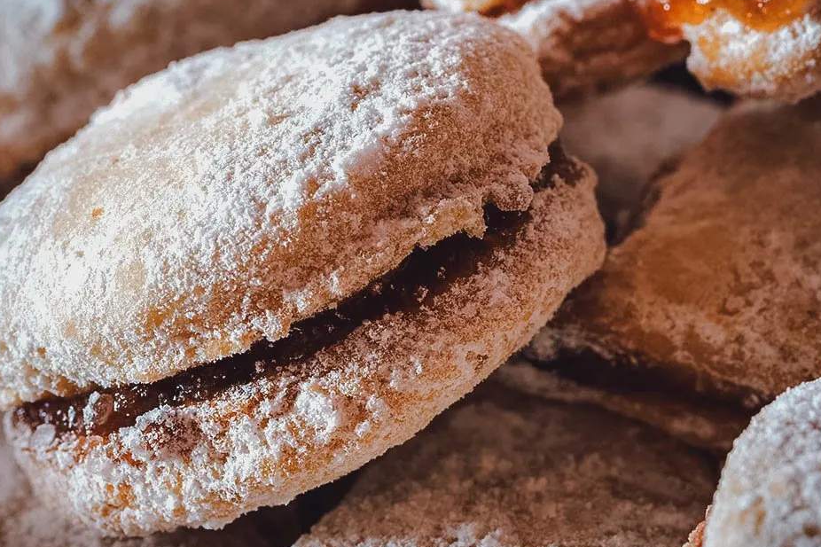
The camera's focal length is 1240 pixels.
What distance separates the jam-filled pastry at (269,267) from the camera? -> Depth: 8.0 cm.
